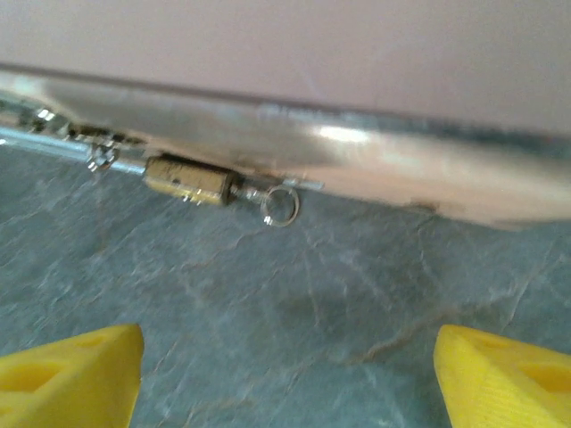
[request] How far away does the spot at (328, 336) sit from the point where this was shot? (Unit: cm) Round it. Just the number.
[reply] 12
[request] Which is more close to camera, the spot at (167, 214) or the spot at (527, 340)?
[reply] spot at (527, 340)
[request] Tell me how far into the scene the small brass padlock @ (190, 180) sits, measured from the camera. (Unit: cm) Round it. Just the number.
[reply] 11
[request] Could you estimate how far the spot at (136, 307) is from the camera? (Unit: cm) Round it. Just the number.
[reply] 15
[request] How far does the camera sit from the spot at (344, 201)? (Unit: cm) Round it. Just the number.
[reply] 13
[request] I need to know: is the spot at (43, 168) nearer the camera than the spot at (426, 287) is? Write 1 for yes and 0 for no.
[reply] 0
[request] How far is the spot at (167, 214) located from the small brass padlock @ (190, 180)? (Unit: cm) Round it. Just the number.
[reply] 4
